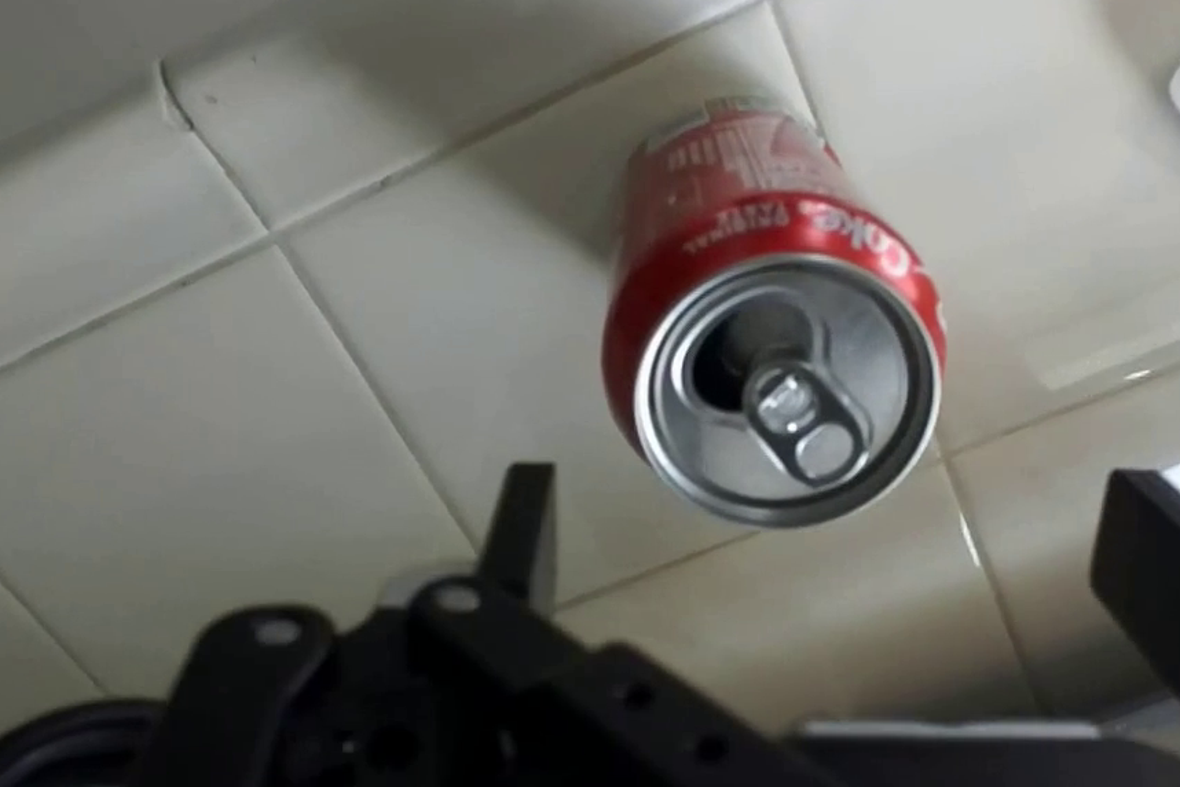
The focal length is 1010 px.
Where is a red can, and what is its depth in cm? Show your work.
Location: (772, 325)
Endpoints: (623, 431), (883, 221)
Span in the image = √((883 - 623)² + (431 - 221)²) = 334 px
Real span ≈ 5.8 cm
Distance from the camera = focal length × real span / span in the image = 1010 × 5.8 / 334 = 17.5 cm
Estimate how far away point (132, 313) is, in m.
0.297
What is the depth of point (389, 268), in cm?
29.2
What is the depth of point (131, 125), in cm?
26.9
